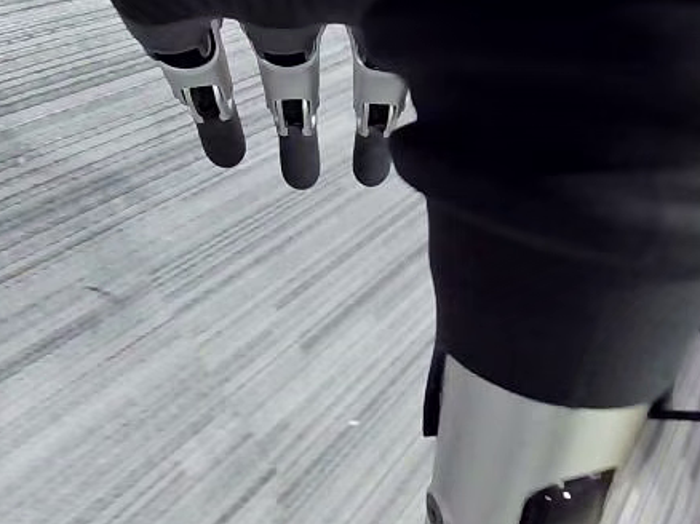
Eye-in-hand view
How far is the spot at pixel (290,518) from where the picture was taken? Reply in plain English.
Approximately 62.1 cm.
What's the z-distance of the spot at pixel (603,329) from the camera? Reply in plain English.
About 5.4 cm from the camera.
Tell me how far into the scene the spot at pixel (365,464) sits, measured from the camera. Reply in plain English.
About 68.9 cm.
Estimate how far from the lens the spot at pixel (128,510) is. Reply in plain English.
I'd estimate 53.0 cm.
